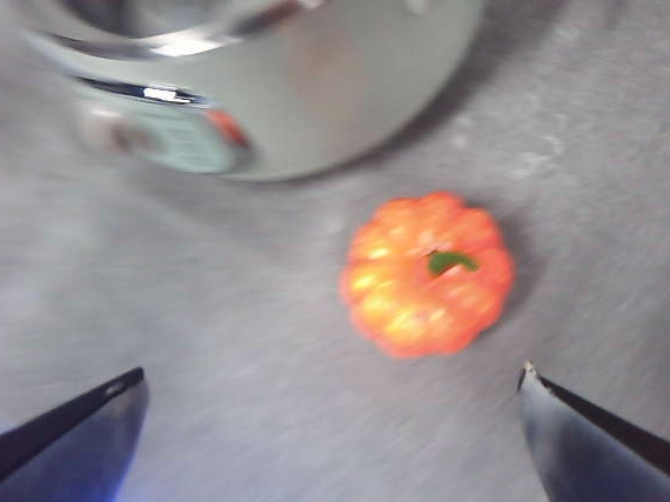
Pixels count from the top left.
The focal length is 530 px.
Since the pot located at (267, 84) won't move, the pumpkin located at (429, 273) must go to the left in the image to meet it.
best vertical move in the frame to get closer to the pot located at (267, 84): up
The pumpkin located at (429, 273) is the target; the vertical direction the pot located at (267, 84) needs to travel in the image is down.
